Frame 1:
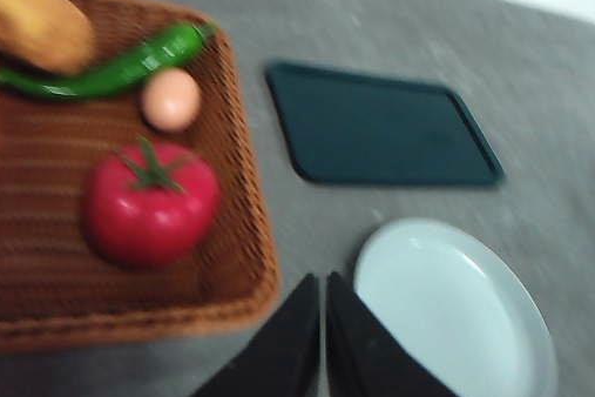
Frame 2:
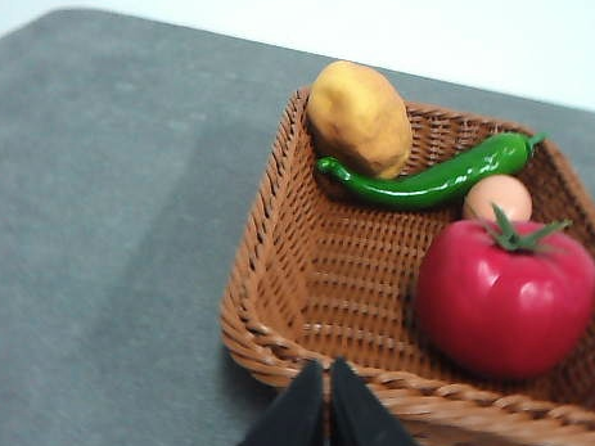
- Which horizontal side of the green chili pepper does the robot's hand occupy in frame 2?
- left
